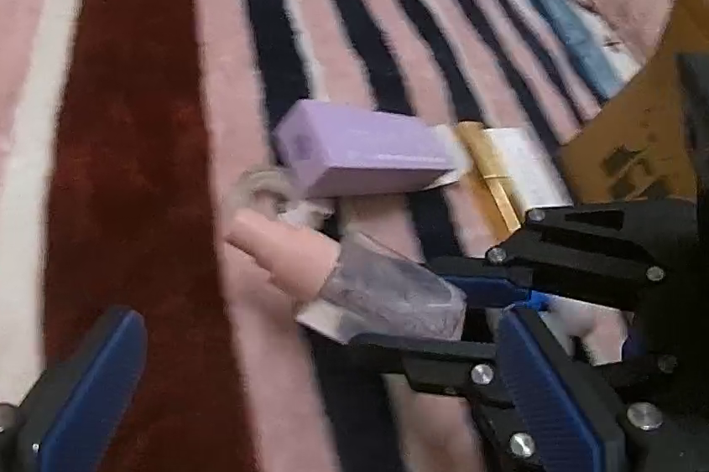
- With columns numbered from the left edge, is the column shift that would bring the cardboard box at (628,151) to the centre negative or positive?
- Negative.
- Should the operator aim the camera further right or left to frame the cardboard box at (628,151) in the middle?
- Right.
